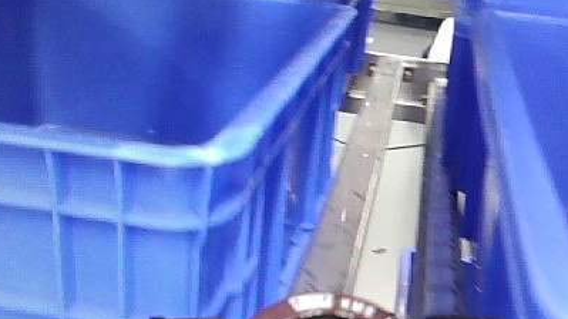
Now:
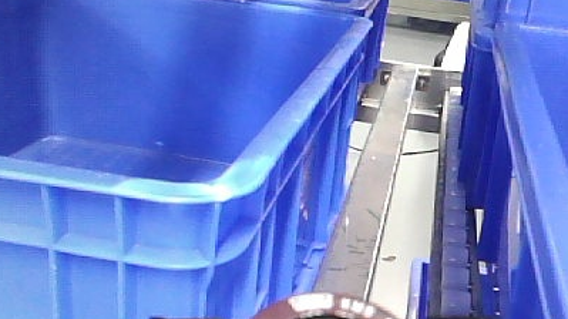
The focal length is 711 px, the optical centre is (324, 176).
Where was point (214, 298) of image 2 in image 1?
[207, 259]
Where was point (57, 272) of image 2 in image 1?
[61, 234]
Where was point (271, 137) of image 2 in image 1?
[257, 109]
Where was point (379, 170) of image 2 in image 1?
[365, 156]
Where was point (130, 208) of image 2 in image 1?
[128, 172]
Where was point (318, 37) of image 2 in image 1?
[304, 25]
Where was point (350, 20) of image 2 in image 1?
[335, 8]
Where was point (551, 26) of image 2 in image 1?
[529, 13]
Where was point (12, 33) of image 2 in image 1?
[5, 22]
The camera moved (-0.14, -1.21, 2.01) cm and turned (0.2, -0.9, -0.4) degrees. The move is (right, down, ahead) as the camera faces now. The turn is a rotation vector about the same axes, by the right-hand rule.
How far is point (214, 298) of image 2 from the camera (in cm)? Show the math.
Same point in image 1: (207, 259)
Lens distortion: small
Corrected for the turn = (207, 259) rotated by (-0.2, 0.9, 0.4) degrees = (218, 261)
Disparity in y = 261 − 298 = -37 px
Pixels from centre = 261 − 176 = 85 px
Depth = (focal length × move down − pixels from centre × move ahead) ÷ disparity = (711 × (-1.21) − 85 × 2.01) ÷ (-37) = (-860.31 − 170.85) ÷ (-37) = -1031.16 ÷ (-37) = 27.9 cm
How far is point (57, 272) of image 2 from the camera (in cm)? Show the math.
Same point in image 1: (61, 234)
Lens distortion: small
Corrected for the turn = (61, 234) rotated by (-0.2, 0.9, 0.4) degrees = (73, 234)
Disparity in y = 234 − 272 = -38 px
Pixels from centre = 234 − 176 = 58 px
Depth = (focal length × move down − pixels from centre × move ahead) ÷ disparity = (711 × (-1.21) − 58 × 2.01) ÷ (-38) = (-860.31 − 116.58) ÷ (-38) = -976.89 ÷ (-38) = 25.7 cm
